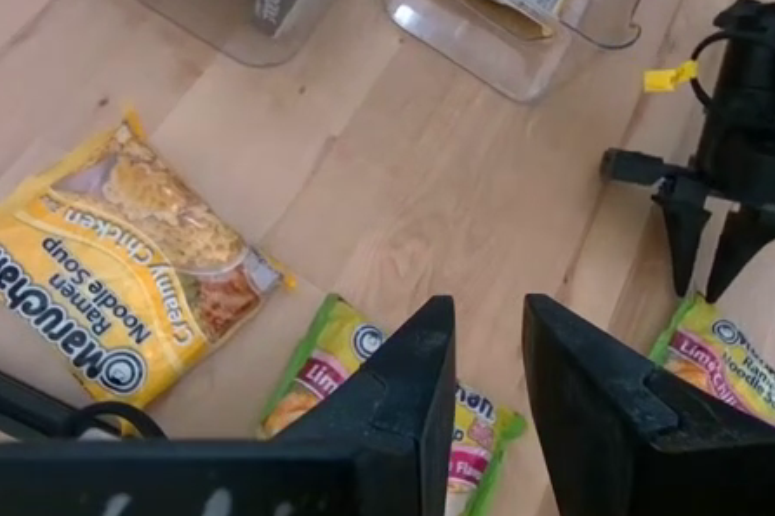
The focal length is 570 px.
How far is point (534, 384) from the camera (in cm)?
9.9
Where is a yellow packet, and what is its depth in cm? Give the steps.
Position in the image: (106, 256)
Endpoints: (29, 179), (198, 358)
Size in the image = √((198 - 29)² + (358 - 179)²) = 246 px
Actual size ≈ 12.9 cm
Depth = focal length · actual size / size in the image = 570 · 12.9 / 246 = 29.9 cm
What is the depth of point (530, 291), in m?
0.40
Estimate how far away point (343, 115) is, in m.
0.38
